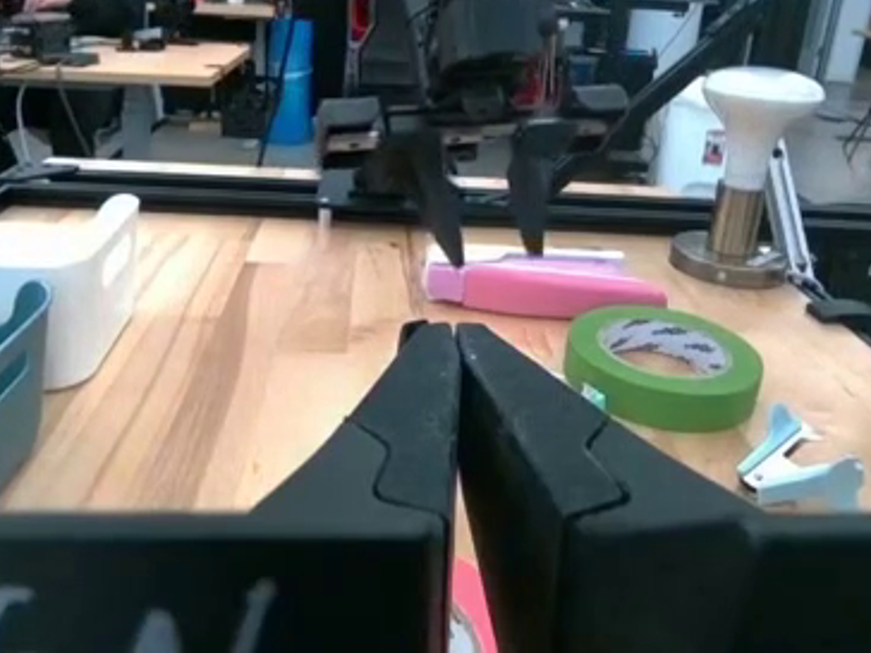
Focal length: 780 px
Q: My fingers need to get to the green tape roll @ (702, 403). Left or right, up or down, forward or back, by how much each?
1) 6.7 in left / 7.4 in up / 11.3 in forward
2) 6.7 in right / 7.4 in up / 11.3 in forward
3) 6.7 in right / 7.4 in down / 11.3 in forward
4) 6.7 in left / 7.4 in down / 11.3 in forward
A: 3)
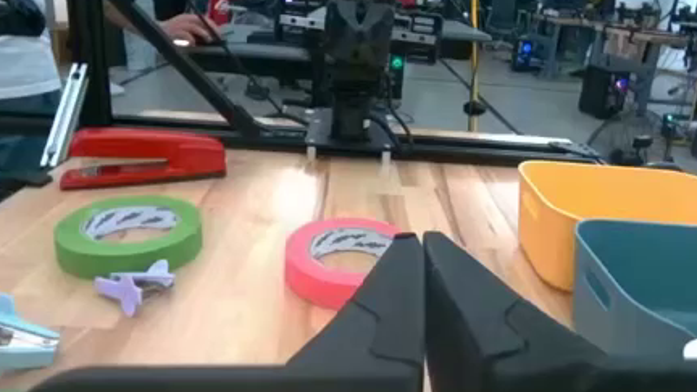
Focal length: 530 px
Q: My fingers need to get to the green tape roll @ (91, 257). Left or right, up or down, forward or back, by how much each?
1) 9.2 in right / 6.2 in down / 10.5 in forward
2) 9.2 in left / 6.2 in down / 10.5 in forward
3) 9.2 in right / 6.2 in up / 10.5 in forward
4) 9.2 in left / 6.2 in up / 10.5 in forward
A: 2)
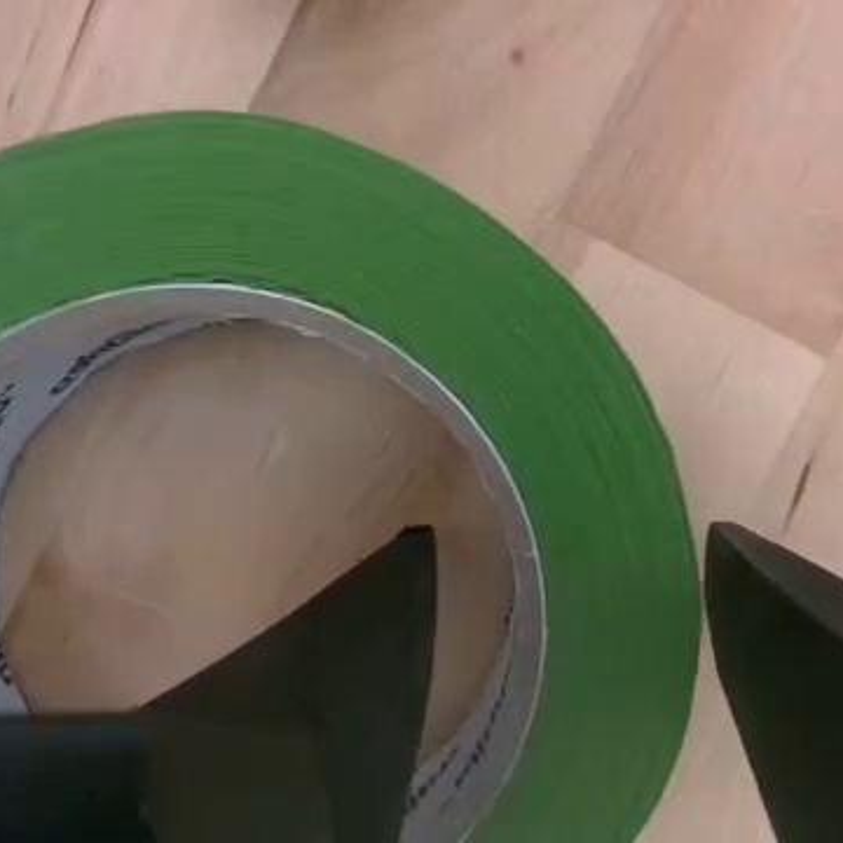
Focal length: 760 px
Q: My fingers need to get to the green tape roll @ (228, 200). Left or right, up or down, forward or back, by how much each?
1) 1.7 in left / 2.0 in down / 0.2 in back
2) 1.7 in right / 2.0 in up / 0.2 in back
3) 1.7 in right / 2.0 in down / 0.2 in back
4) 1.7 in left / 2.0 in up / 0.2 in back
A: 4)
